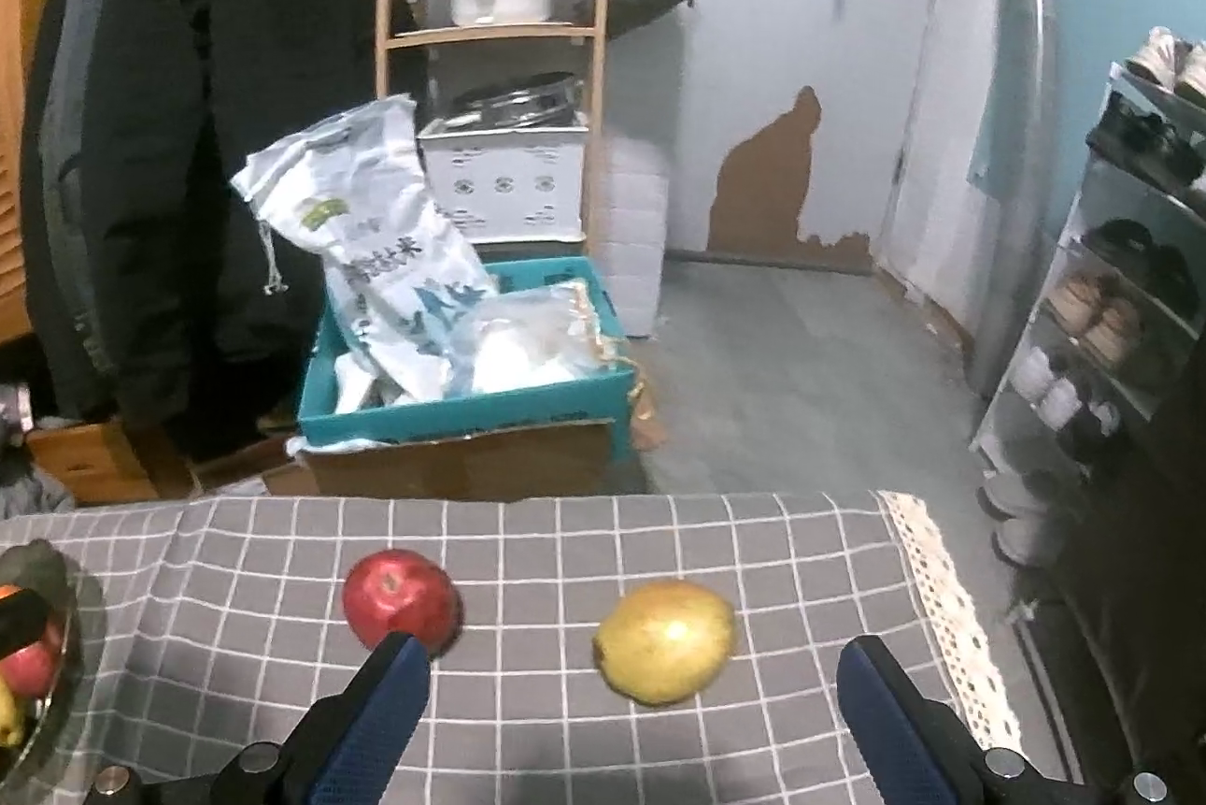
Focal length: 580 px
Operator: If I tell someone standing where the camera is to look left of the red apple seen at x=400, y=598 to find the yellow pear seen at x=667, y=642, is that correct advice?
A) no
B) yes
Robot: A
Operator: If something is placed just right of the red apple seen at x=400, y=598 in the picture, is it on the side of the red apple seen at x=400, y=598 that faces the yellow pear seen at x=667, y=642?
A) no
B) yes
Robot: B
